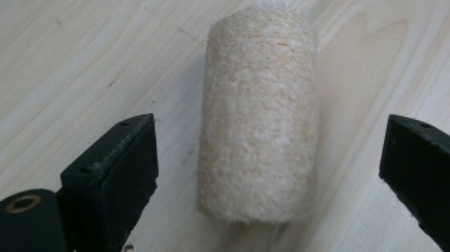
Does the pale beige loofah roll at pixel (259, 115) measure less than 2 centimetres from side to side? nope
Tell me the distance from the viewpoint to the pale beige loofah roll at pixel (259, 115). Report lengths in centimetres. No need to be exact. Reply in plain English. The estimated depth of the pale beige loofah roll at pixel (259, 115) from the camera is 10 centimetres.
